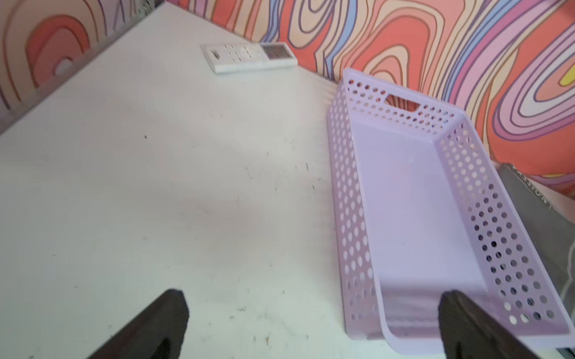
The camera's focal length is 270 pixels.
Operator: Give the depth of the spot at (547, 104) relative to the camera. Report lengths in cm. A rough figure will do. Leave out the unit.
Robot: 47
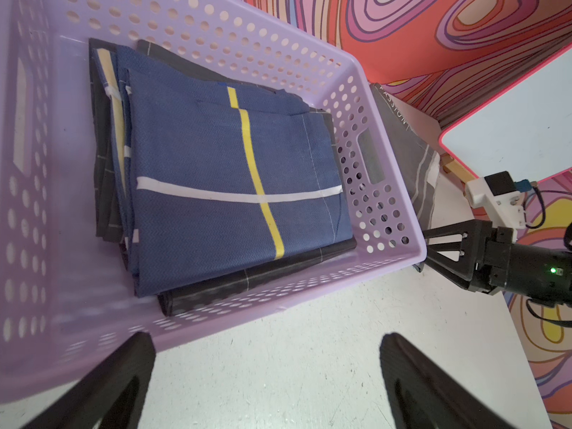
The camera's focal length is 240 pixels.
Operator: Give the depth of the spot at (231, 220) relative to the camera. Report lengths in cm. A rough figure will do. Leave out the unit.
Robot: 19
